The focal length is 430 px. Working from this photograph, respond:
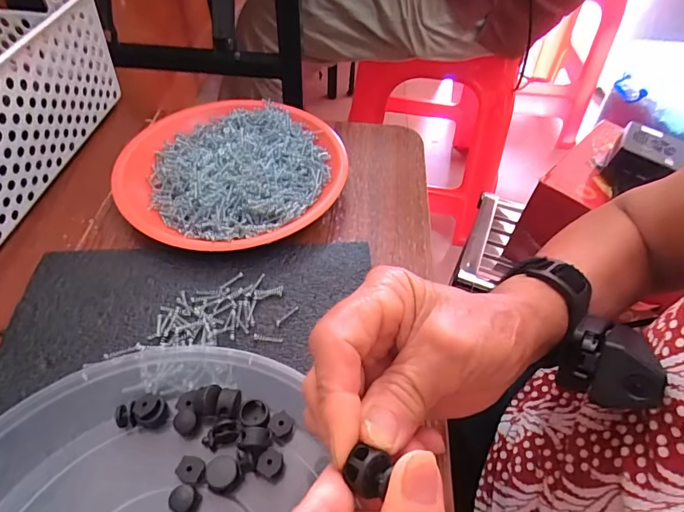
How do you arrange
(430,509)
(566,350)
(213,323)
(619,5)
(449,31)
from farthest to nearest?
(619,5) > (449,31) > (213,323) > (566,350) > (430,509)

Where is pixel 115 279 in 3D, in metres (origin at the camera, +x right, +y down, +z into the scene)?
(-0.163, 0.017, 0.315)

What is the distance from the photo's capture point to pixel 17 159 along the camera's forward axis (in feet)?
1.11

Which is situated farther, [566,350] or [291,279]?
[291,279]

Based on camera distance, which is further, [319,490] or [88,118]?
[88,118]

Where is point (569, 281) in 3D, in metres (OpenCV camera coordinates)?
(0.127, 0.014, 0.240)

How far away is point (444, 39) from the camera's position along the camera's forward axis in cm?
65.6

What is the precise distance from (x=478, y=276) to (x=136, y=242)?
1.509 ft

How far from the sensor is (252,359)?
0.24 m

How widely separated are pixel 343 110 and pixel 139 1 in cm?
63.3

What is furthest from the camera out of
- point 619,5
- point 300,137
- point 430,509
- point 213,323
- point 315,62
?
point 619,5

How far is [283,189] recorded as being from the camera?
0.36 meters

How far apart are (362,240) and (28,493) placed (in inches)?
10.37

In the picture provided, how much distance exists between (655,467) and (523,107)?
1121 millimetres

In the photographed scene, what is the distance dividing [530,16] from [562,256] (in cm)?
55.0

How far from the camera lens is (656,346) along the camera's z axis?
23.7 cm

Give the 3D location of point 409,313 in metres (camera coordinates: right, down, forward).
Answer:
(0.029, 0.025, 0.187)

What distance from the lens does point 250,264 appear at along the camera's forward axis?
0.33 metres

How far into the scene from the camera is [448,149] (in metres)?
1.29

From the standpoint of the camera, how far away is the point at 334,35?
69.5 centimetres

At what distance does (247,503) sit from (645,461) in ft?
0.69

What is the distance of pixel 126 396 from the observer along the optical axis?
262mm

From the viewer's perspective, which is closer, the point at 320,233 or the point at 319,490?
the point at 319,490
